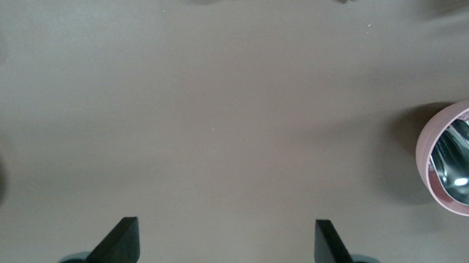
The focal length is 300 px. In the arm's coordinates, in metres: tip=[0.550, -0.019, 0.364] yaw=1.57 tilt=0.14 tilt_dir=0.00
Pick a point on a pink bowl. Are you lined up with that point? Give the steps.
Pink bowl: at (440, 122)
Spot straight below the gripper: (240, 100)
Offset right in the image ≈ 0.314 m
Offset up in the image ≈ -0.026 m
Image right, in the arm's axes = (cos(yaw), sin(yaw)) = (cos(1.57), sin(1.57)) = (0.001, 1.000)
Image up, in the arm's axes = (-sin(yaw), cos(yaw)) = (-1.000, 0.001)
Move = offset right × image right + offset up × image up = 0.314 × (0.001, 1.000) + (-0.026) × (-1.000, 0.001) = (0.026, 0.314) m
New position = tip + move = (0.550, -0.019) + (0.026, 0.314) = (0.576, 0.295) m
Length of the move = √(0.026² + 0.314²) = 0.315 m
Lined up (within 0.02 m)? 0.315 ≥ 0.02, so no
